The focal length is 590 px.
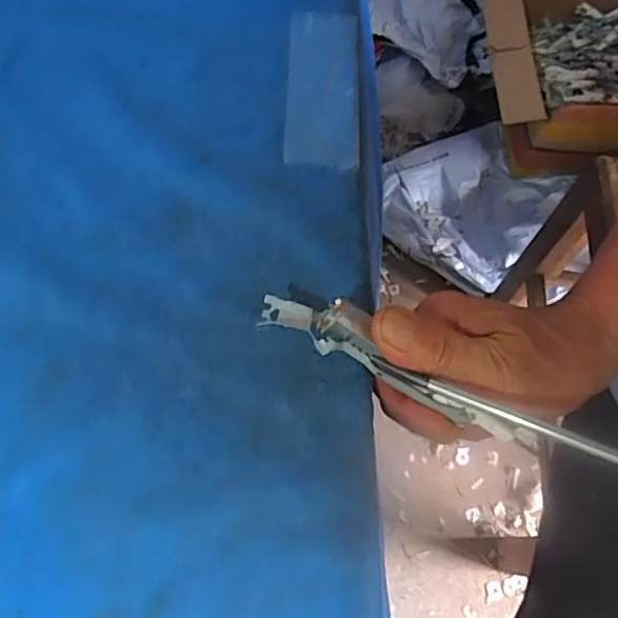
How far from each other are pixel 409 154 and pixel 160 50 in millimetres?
712

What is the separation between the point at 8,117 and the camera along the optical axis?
324 mm

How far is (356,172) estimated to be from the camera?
0.312 metres

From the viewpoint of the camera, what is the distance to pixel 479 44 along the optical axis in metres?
0.967

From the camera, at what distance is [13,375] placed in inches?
10.80

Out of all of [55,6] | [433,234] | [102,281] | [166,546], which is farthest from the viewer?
[433,234]

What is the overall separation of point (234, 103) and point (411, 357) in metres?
0.183

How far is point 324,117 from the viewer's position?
32.4 cm

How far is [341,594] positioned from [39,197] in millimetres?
238

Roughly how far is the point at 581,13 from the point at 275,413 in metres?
1.018

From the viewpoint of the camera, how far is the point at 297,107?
32.7 centimetres

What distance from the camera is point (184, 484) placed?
0.259 m

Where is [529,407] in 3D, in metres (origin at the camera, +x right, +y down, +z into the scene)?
(0.097, 0.042, 0.263)

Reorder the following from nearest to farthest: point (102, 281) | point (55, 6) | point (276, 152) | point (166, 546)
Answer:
point (166, 546) → point (102, 281) → point (276, 152) → point (55, 6)

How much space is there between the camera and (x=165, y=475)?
0.853 feet

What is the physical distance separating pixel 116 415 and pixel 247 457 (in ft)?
0.203

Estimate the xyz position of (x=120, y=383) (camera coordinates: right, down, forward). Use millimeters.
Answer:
(-85, 32, 273)

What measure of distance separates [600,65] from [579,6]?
115mm

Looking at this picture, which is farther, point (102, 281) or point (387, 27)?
point (387, 27)

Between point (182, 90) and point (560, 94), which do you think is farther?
point (560, 94)

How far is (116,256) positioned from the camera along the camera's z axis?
0.960 ft

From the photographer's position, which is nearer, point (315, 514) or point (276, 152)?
point (315, 514)

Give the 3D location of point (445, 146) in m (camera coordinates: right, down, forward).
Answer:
(0.242, -0.291, 1.006)
